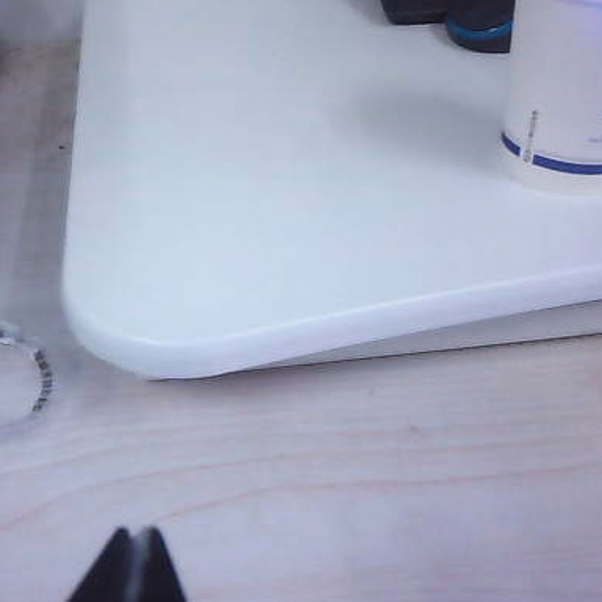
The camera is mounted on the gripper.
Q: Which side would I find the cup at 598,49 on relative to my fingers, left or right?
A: right
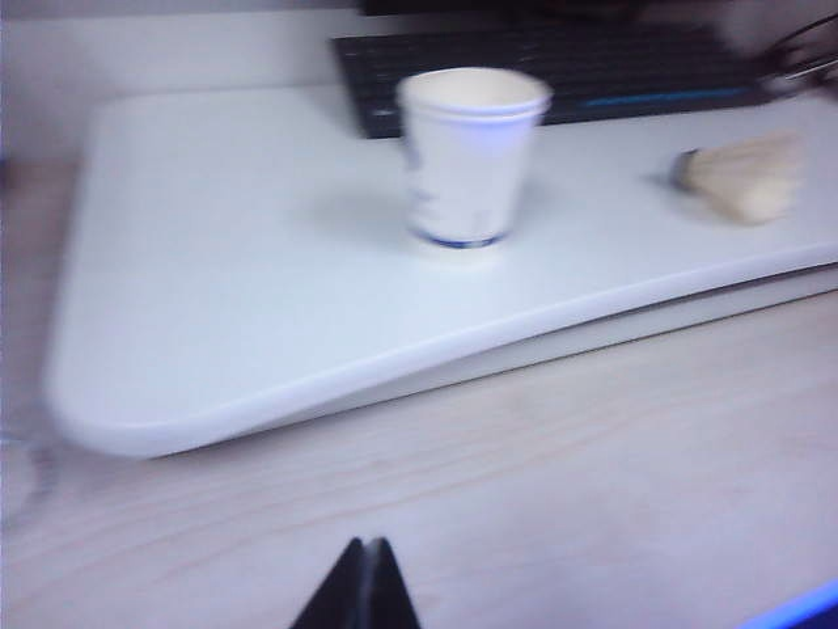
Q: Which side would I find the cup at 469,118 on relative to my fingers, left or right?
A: right
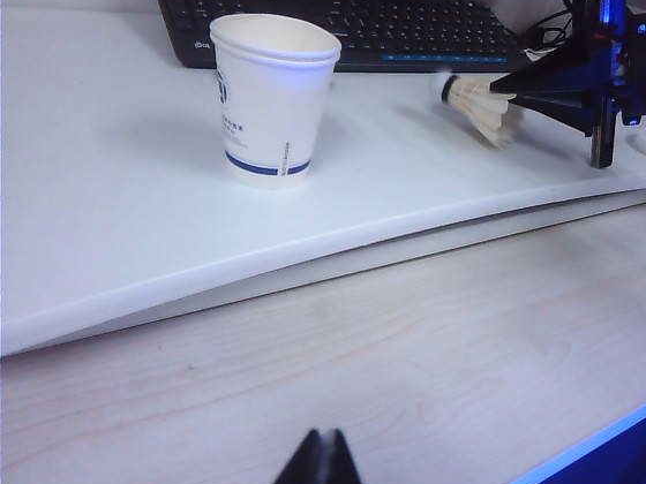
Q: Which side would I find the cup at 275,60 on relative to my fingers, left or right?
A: left
